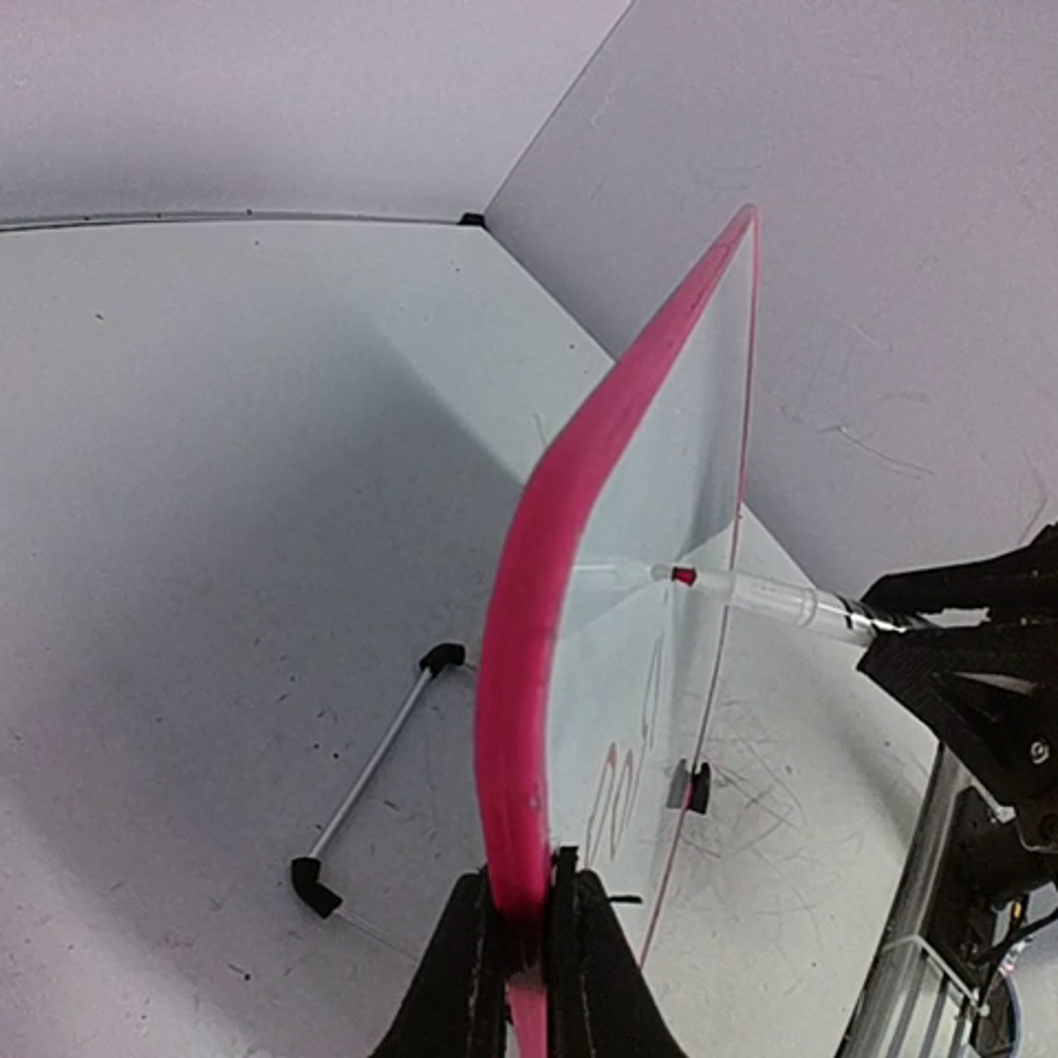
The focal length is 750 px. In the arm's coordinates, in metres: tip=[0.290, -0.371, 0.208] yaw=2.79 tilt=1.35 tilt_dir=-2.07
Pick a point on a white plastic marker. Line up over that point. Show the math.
White plastic marker: pixel (814, 611)
Spot straight below the gripper: (219, 1034)
Offset right in the picture: about 0.062 m
Offset up in the picture: about 0.069 m
Picture right, in the arm's axes = (cos(yaw), sin(yaw)) = (cos(2.79), sin(2.79)) = (-0.939, 0.344)
Picture up, in the arm's axes = (-sin(yaw), cos(yaw)) = (-0.344, -0.939)
Move = offset right * picture right + offset up * picture up = 0.062 * (-0.939, 0.344) + 0.069 * (-0.344, -0.939) = (-0.082, -0.043) m
Goal = tip + move = (0.290, -0.371) + (-0.082, -0.043) = (0.208, -0.414) m
Distance to move = sqrt((-0.082)^2 + (-0.043)^2) = 0.093 m
Lined up before moving (within 0.02 m)? 0.093 >= 0.02, so no
